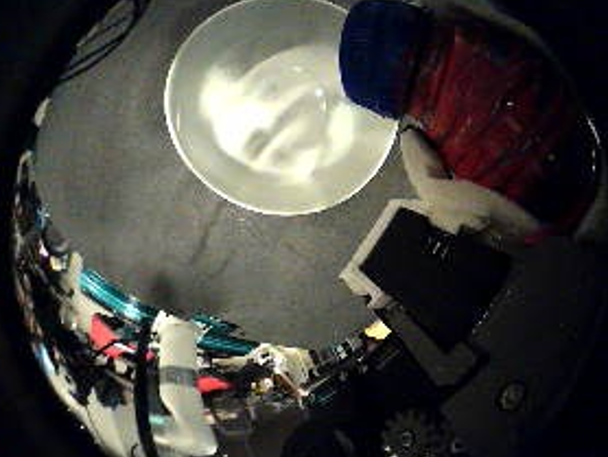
Q: Which would the camera see as farther away: the spot at pixel (200, 261) or the spot at pixel (287, 110)?
A: The spot at pixel (200, 261) lies farther out.
Q: Say the depth of the spot at pixel (246, 92). Measure in centimeters.
A: Its depth is about 12.0 cm.
Q: Is the spot at pixel (353, 147) more in the foreground than the spot at pixel (189, 289)? (Y/N)
A: Y
Q: what is distance of the spot at pixel (318, 195) to the camera
Measure in centimeters.
A: Looks like 12.7 cm.
Q: Determine whether the spot at pixel (250, 138) is located at a distance greater than 31 cm from the camera. (Y/N)
A: N
